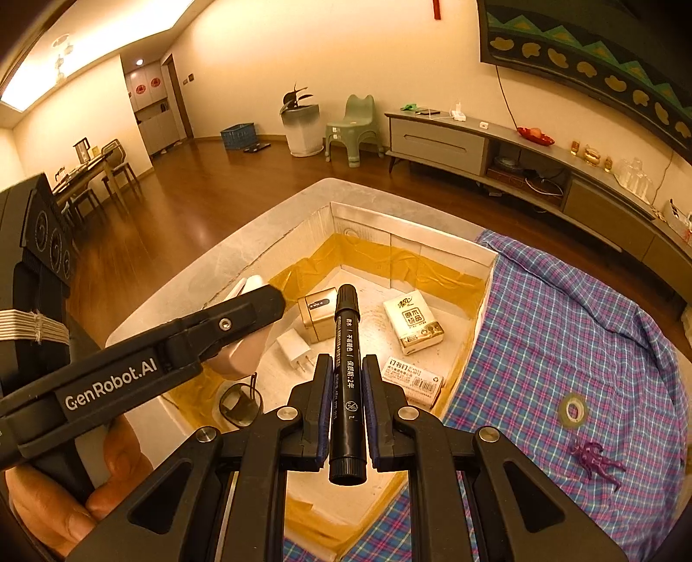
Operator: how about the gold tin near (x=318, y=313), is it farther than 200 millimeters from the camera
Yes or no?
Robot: Yes
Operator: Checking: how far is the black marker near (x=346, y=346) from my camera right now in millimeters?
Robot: Approximately 131 millimeters
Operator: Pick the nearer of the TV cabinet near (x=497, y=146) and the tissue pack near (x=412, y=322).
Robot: The tissue pack
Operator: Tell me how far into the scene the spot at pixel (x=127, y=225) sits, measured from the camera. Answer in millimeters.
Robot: Approximately 1862 millimeters
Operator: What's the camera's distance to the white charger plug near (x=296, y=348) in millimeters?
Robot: Approximately 311 millimeters
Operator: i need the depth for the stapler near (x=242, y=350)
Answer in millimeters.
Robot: Approximately 120 millimeters
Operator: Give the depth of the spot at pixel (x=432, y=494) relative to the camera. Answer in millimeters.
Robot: Approximately 47 millimeters
